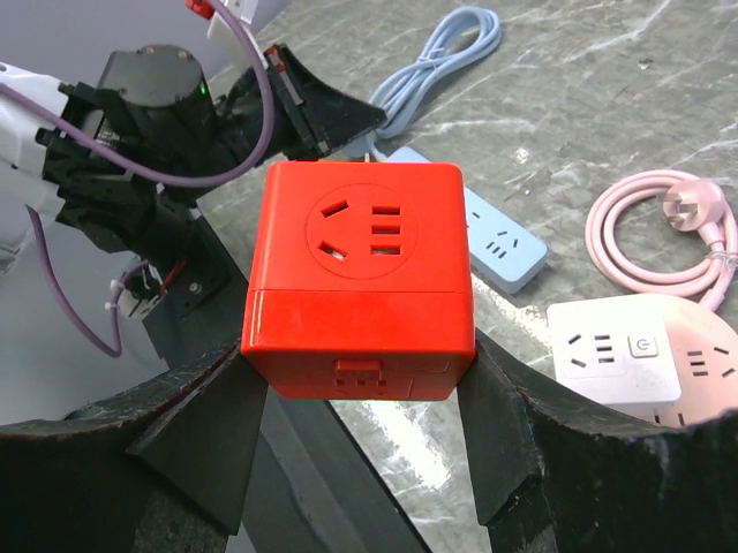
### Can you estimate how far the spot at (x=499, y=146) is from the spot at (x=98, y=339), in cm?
roughly 48.9 centimeters

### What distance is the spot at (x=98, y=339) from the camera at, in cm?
Close to 52.1 centimeters.

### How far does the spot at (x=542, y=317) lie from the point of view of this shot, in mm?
Looks like 354 millimeters.

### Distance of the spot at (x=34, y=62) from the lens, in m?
Estimated at 0.592 meters.

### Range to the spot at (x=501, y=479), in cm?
It's about 8.9 centimeters away.

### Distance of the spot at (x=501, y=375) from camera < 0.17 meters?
Yes.

